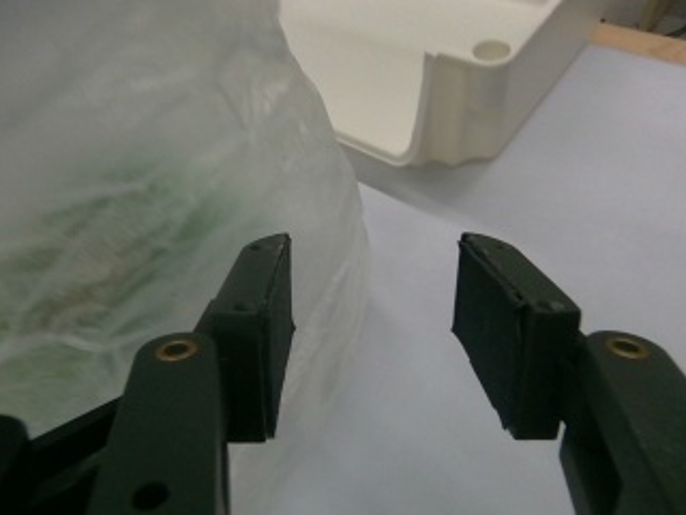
| sensor-to-spot at pixel column 646, row 170 distance | 10 inches |
| the spot at pixel column 386, row 318 depth | 9 inches |
| depth offset the spot at pixel column 397, row 292 relative to the spot at pixel column 142, row 387 | 7 inches |
| the spot at pixel column 646, row 170 / the spot at pixel column 142, row 387 distance | 11 inches |
| shallower of the spot at pixel column 483, row 337 and the spot at pixel column 365, row 282 | the spot at pixel column 483, row 337 |
| the spot at pixel column 386, row 318 distance from the spot at pixel column 483, row 337 | 5 inches |
